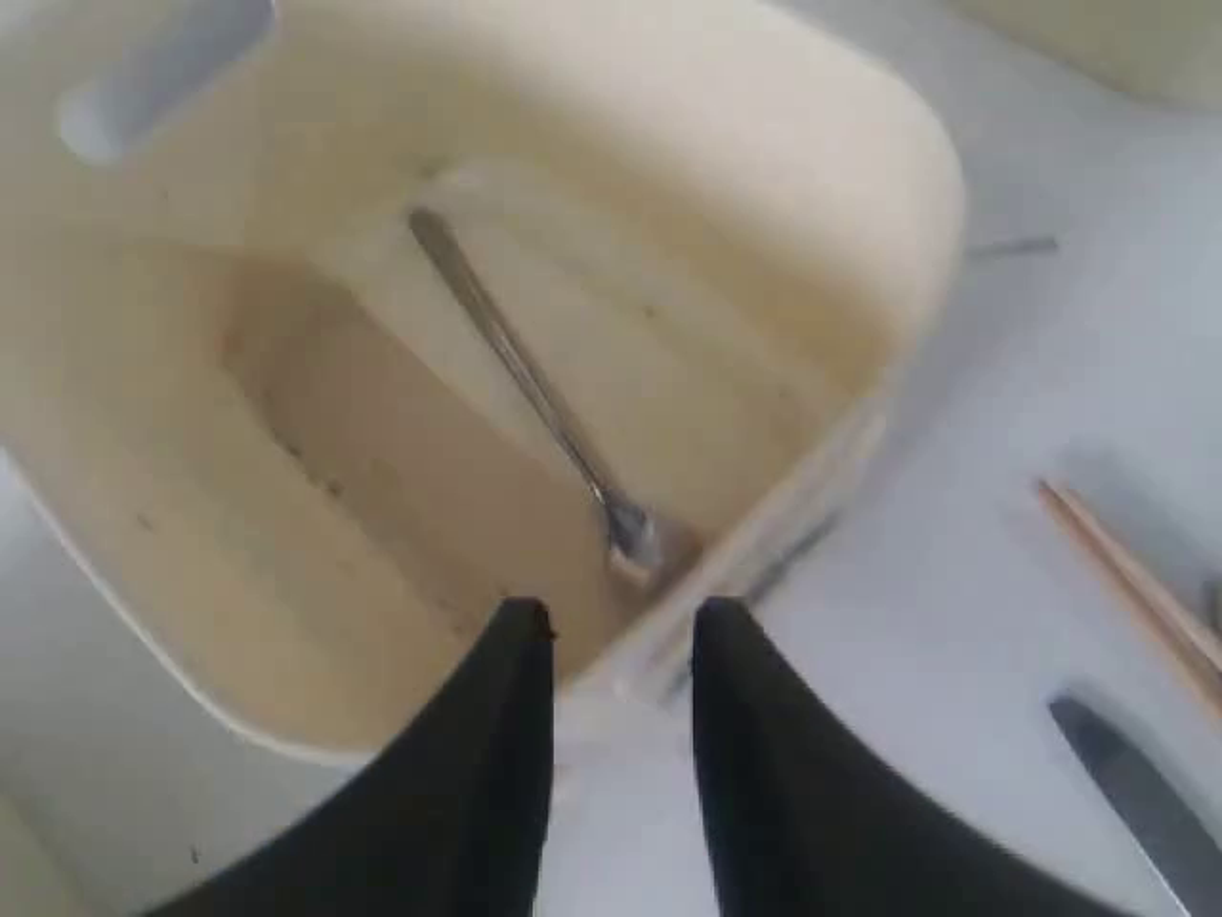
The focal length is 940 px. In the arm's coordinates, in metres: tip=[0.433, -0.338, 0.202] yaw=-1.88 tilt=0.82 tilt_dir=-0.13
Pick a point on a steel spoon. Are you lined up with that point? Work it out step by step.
Steel spoon: pixel (535, 392)
Where the gripper would land, going straight down: (725, 781)
Gap right in the image: about -0.063 m
Gap up in the image: about 0.135 m
Image right, in the arm's axes = (cos(yaw), sin(yaw)) = (cos(-1.88), sin(-1.88)) = (-0.304, -0.953)
Image up, in the arm's axes = (-sin(yaw), cos(yaw)) = (0.953, -0.304)
Move = gap right * image right + gap up * image up = -0.063 * (-0.304, -0.953) + 0.135 * (0.953, -0.304) = (0.148, 0.019) m
Target = tip + move = (0.433, -0.338) + (0.148, 0.019) = (0.581, -0.319) m
Distance to move = sqrt(0.148^2 + 0.019^2) = 0.149 m
Lined up (within 0.02 m)? 0.149 >= 0.02, so no
